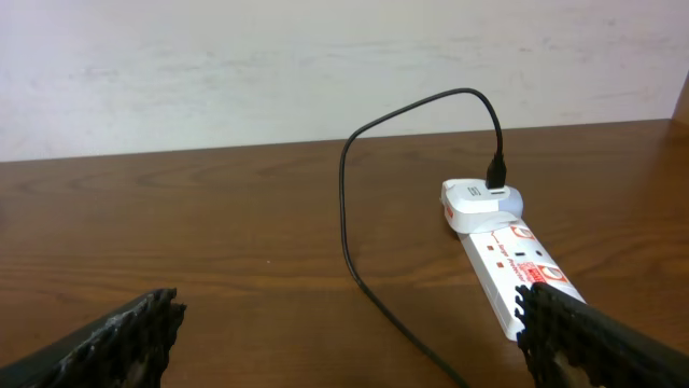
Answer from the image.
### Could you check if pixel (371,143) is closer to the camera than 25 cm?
no

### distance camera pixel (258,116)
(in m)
0.602 m

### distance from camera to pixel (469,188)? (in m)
0.344 m

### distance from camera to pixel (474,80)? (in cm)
57.6 cm

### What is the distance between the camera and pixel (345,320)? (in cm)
29.0 cm

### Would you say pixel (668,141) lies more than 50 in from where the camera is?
no

